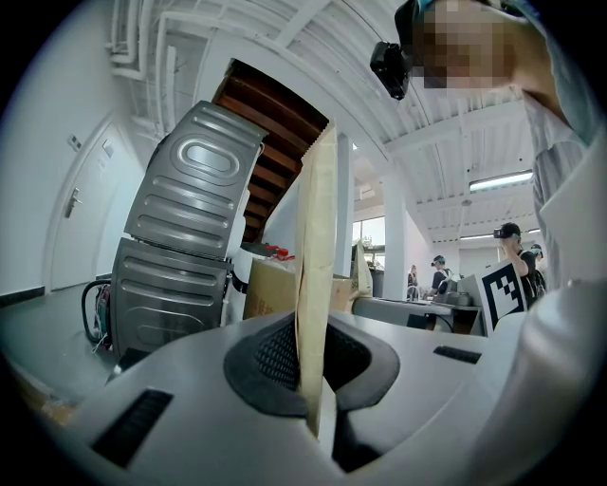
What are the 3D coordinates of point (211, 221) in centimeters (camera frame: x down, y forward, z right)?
(-8.7, 59.1, -43.2)

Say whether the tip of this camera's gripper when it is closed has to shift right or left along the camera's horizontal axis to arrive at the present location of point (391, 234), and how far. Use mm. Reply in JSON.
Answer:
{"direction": "right", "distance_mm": 1089}

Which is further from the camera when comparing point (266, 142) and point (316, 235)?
point (266, 142)

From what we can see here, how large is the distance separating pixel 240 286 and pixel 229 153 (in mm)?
1101

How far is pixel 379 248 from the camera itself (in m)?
3.48

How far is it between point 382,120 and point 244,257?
2.22 m

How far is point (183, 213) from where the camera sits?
1.672 ft

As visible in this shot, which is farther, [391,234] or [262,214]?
[262,214]

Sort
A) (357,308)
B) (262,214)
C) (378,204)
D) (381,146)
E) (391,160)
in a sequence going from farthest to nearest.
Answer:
(378,204)
(262,214)
(391,160)
(381,146)
(357,308)

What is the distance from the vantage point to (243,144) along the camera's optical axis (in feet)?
2.28

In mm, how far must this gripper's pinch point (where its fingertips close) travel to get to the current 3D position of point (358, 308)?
75

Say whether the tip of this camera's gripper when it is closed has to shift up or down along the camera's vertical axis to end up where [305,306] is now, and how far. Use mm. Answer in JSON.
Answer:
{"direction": "up", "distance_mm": 18}

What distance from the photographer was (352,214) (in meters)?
1.23

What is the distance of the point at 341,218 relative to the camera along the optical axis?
121.5 cm

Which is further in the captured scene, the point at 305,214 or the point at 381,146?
the point at 381,146

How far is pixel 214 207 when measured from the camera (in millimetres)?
602

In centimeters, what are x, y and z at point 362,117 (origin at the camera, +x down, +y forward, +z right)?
(-126.1, 113.8, 58.4)

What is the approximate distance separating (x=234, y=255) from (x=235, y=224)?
0.17 meters

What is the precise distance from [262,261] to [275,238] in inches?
52.47

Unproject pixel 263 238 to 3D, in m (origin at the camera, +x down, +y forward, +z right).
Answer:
(-0.033, 2.590, -0.784)

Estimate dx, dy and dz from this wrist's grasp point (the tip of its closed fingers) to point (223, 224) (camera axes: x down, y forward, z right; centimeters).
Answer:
(-13.0, 51.6, -39.9)

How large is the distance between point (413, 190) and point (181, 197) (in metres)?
3.47

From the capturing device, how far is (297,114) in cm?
125.2

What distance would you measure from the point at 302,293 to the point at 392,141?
2344 millimetres

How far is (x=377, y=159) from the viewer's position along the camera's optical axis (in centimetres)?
162.8

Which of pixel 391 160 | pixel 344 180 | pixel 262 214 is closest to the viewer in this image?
pixel 344 180

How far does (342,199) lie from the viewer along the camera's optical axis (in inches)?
49.69
